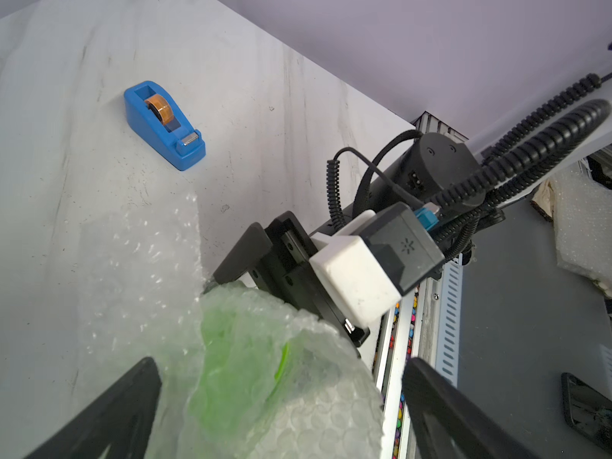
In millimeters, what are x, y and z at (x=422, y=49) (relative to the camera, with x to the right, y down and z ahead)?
(254, -371, 585)

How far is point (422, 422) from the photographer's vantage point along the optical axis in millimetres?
88

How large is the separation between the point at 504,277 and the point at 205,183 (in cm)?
58.9

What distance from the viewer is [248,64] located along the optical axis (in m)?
0.507

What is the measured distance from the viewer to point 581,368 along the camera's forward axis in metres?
0.524

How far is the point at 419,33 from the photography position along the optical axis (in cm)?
56.2

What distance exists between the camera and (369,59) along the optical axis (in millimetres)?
619

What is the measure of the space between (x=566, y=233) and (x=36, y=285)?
1006 mm

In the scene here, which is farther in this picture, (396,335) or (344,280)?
(396,335)

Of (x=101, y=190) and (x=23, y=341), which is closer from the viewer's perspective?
(x=23, y=341)

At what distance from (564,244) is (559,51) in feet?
1.285

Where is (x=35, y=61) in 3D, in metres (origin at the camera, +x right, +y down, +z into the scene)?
(-0.396, -0.230, 0.343)

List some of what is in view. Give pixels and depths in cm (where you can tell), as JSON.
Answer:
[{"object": "tape dispenser", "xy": [149, 129], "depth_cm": 33.7}, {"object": "bubble wrap", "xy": [147, 277]}, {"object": "goblet", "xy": [237, 357]}, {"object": "table", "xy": [23, 179], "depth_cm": 28.3}]

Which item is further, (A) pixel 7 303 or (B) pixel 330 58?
(B) pixel 330 58

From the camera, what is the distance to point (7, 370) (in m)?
0.222

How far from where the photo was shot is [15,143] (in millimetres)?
293

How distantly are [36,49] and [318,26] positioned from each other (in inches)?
20.52

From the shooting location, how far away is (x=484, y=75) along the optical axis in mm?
605
